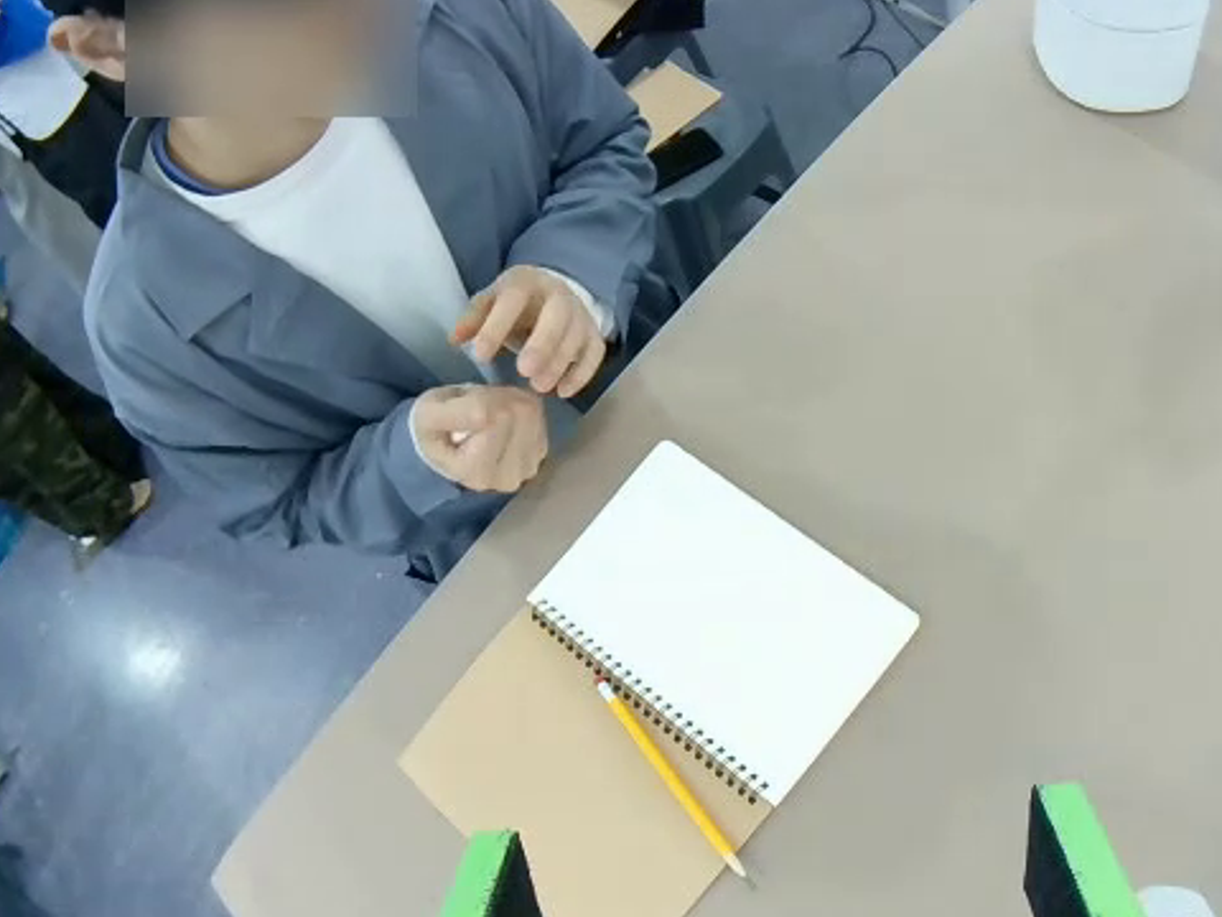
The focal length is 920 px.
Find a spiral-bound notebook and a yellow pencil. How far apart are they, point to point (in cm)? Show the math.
Spiral-bound notebook: pixel (731, 630), depth ≈ 55.9 cm
Yellow pencil: pixel (617, 706), depth ≈ 55.3 cm
Offset in the image plane ≈ 8.4 cm
Depth offset = 55.9 − 55.3 = 0.6 cm
Distance = √(offset in the image plane² + depth offset²) = √(8.4² + 0.6²) = 8.4 cm
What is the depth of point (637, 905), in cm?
51.8
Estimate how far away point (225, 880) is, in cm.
57.7
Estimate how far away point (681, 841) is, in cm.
52.6
